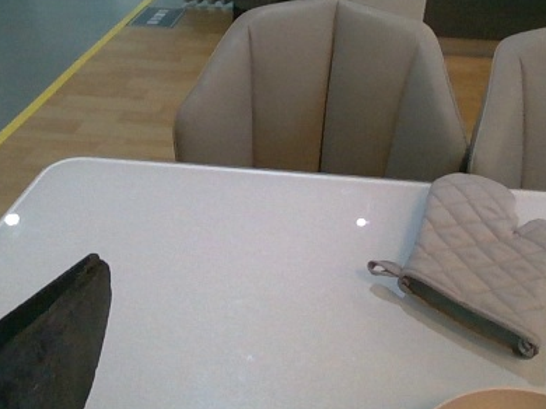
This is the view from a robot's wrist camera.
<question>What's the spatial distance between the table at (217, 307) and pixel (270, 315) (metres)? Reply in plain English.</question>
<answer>The distance of the table at (217, 307) from pixel (270, 315) is about 0.055 metres.</answer>
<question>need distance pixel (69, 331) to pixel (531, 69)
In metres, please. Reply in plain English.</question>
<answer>In the real scene, pixel (69, 331) and pixel (531, 69) are separated by 0.898 metres, point to point.</answer>
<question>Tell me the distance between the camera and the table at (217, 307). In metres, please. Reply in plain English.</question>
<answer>Relative to the camera, the table at (217, 307) sits at a depth of 0.573 metres.</answer>
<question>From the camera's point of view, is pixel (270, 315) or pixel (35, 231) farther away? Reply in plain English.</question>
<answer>For pixel (35, 231) versus pixel (270, 315), the deeper object is pixel (35, 231).</answer>
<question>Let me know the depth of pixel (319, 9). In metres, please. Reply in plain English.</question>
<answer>From the lens, pixel (319, 9) is about 0.848 metres away.</answer>
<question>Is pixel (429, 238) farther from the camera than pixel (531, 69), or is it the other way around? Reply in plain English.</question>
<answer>Of the pair pixel (429, 238) and pixel (531, 69), the one farther out is pixel (531, 69).</answer>
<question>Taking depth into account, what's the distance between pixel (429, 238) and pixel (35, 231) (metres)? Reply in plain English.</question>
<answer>The Euclidean distance from pixel (429, 238) to pixel (35, 231) measures 0.459 metres.</answer>
